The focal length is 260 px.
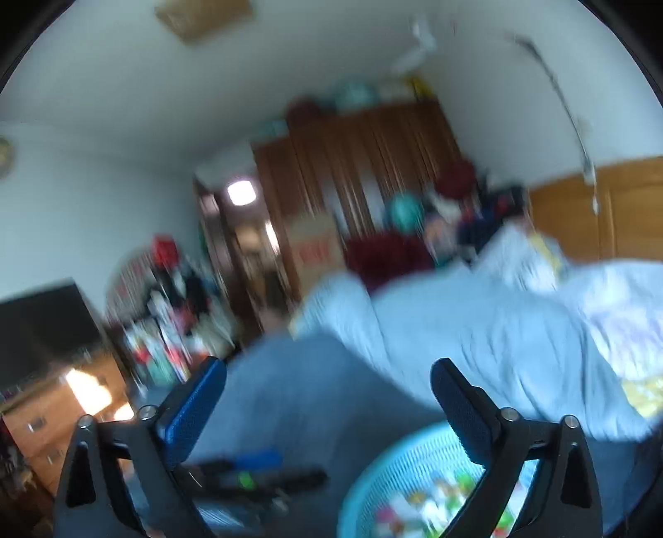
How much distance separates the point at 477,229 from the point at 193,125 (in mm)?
2490

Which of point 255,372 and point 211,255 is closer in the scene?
point 255,372

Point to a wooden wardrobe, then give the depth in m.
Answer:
(373, 166), 2.061 m

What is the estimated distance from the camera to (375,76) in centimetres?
178.8

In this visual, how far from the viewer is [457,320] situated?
837 mm

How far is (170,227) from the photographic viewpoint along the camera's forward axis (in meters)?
2.128

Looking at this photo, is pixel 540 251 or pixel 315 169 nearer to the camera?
pixel 540 251

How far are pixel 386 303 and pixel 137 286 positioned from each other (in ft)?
5.820

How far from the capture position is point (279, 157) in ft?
7.053

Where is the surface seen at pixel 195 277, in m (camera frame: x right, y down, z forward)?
(-1.168, -0.080, 2.067)

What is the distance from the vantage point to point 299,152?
2.123 meters

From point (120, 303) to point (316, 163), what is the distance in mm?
1997

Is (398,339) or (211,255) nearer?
(398,339)

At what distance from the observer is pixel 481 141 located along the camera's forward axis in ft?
4.971

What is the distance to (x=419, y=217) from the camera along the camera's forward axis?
1.798 metres

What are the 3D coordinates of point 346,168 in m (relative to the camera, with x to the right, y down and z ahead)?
(0.175, -1.054, 2.096)

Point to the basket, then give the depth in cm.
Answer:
[398, 468], 34.0 cm

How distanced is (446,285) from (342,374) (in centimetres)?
69.4

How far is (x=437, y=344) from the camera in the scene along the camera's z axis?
29.22 inches
